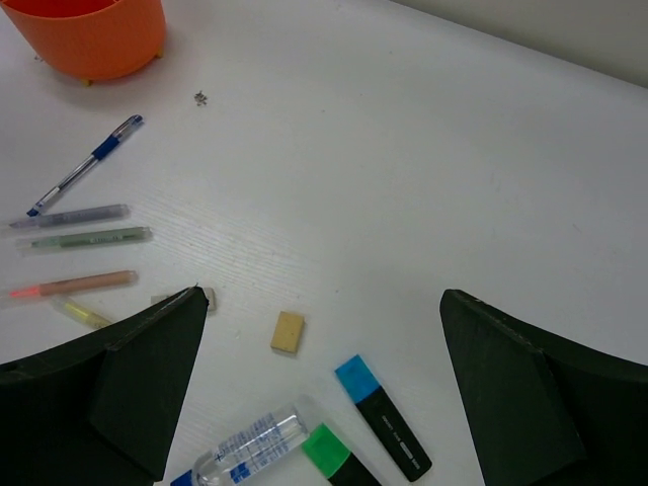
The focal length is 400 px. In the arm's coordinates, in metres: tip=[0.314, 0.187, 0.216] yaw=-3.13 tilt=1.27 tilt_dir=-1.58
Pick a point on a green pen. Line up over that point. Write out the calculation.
Green pen: pixel (140, 233)
Spot straight below the gripper: (307, 365)
Offset right in the image ≈ -0.161 m
Offset up in the image ≈ 0.118 m
Image right, in the arm's axes = (cos(yaw), sin(yaw)) = (cos(-3.13), sin(-3.13)) = (-1.000, -0.012)
Image up, in the arm's axes = (-sin(yaw), cos(yaw)) = (0.012, -1.000)
Move = offset right × image right + offset up × image up = -0.161 × (-1.000, -0.012) + 0.118 × (0.012, -1.000) = (0.162, -0.116) m
Goal = tip + move = (0.314, 0.187) + (0.162, -0.116) = (0.476, 0.071) m
Distance to move = √(0.162² + (-0.116)²) = 0.199 m
Lined up already (within 0.02 m)? 0.199 ≥ 0.02, so no
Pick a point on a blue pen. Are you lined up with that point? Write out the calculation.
Blue pen: pixel (136, 120)
Spot straight below the gripper: (307, 365)
Offset right in the image ≈ -0.189 m
Offset up in the image ≈ 0.251 m
Image right, in the arm's axes = (cos(yaw), sin(yaw)) = (cos(-3.13), sin(-3.13)) = (-1.000, -0.012)
Image up, in the arm's axes = (-sin(yaw), cos(yaw)) = (0.012, -1.000)
Move = offset right × image right + offset up × image up = -0.189 × (-1.000, -0.012) + 0.251 × (0.012, -1.000) = (0.192, -0.249) m
Goal = tip + move = (0.314, 0.187) + (0.192, -0.249) = (0.506, -0.062) m
Distance to move = √(0.192² + (-0.249)²) = 0.314 m
Lined up (within 0.02 m)? 0.314 ≥ 0.02, so no
